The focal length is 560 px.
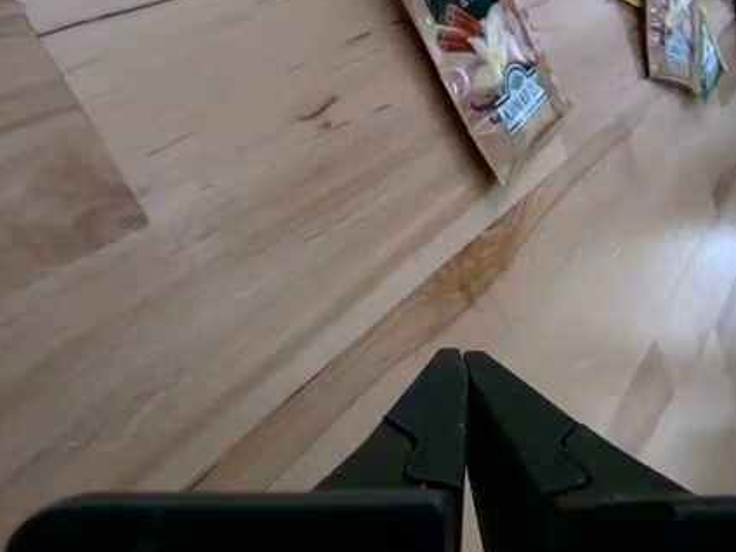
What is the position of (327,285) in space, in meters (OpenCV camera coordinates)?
(-0.009, 0.002, 0.131)

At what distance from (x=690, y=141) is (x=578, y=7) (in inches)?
4.65

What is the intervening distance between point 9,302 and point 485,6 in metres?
0.15

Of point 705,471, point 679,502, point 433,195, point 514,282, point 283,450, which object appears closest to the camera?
point 679,502

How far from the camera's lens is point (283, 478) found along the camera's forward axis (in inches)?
4.69

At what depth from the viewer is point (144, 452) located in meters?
0.10

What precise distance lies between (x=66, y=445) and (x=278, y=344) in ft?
0.14

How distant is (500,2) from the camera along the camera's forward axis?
185 millimetres

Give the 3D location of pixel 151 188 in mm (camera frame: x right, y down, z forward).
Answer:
(-40, -16, 109)

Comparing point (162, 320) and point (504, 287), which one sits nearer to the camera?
point (162, 320)

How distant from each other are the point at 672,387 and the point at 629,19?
0.576ft

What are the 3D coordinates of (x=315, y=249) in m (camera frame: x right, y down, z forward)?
(-0.012, -0.006, 0.130)

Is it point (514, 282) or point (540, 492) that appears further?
point (514, 282)

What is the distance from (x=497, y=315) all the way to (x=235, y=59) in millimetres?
101

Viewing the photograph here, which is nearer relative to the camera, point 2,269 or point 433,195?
point 2,269

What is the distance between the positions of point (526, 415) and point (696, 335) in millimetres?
246

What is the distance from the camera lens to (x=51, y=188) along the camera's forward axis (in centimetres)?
9.8

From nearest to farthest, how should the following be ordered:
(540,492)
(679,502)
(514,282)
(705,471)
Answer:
(679,502) → (540,492) → (514,282) → (705,471)

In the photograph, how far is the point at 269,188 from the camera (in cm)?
12.4

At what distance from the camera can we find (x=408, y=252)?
0.15m

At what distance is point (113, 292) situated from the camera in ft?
0.34

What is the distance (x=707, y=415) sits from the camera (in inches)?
10.64

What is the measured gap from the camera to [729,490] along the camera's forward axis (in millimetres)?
281
